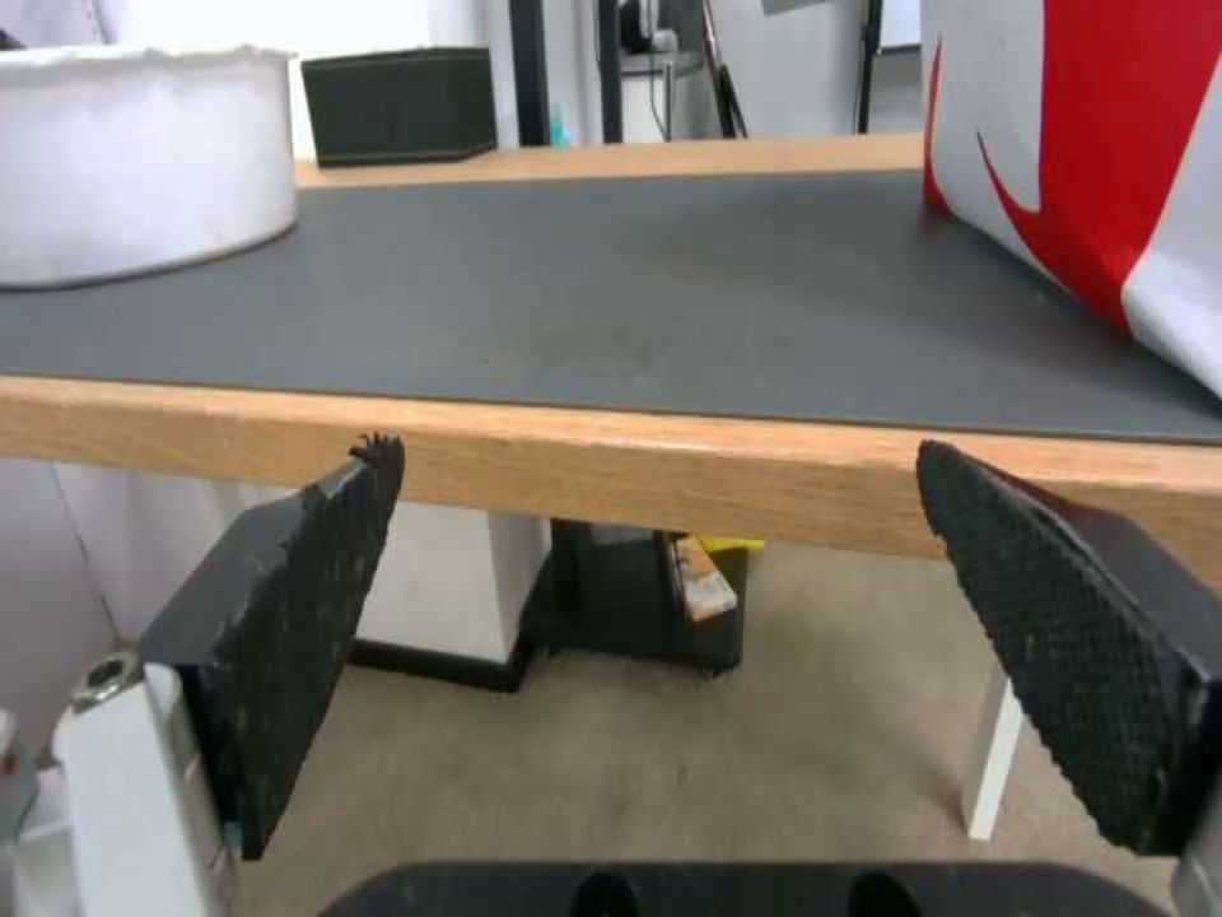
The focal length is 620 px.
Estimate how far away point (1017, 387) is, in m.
0.23
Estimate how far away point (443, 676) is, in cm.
123.2
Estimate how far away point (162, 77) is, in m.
0.34
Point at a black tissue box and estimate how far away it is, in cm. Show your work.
Position in the image: (396, 106)
Edges: (311, 115), (493, 100)
Apparent span = √((493 − 311)² + (115 − 100)²) = 183 px
True span ≈ 22.2 cm
Depth = focal length × true span / apparent span = 620 × 22.2 / 183 = 75.2 cm
